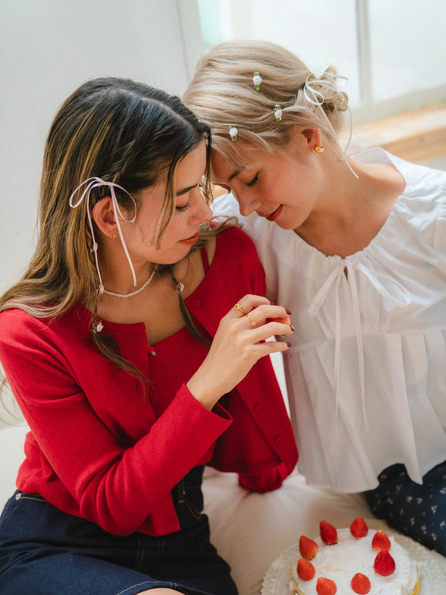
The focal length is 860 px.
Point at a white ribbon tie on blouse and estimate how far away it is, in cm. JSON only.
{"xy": [357, 313], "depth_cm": 116.6}
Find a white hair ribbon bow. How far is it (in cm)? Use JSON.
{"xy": [116, 210], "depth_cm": 101.1}
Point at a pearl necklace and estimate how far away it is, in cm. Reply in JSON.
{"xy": [134, 292], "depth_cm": 114.8}
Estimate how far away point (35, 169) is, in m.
1.323
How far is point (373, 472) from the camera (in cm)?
121.9
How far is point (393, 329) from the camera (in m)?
1.177
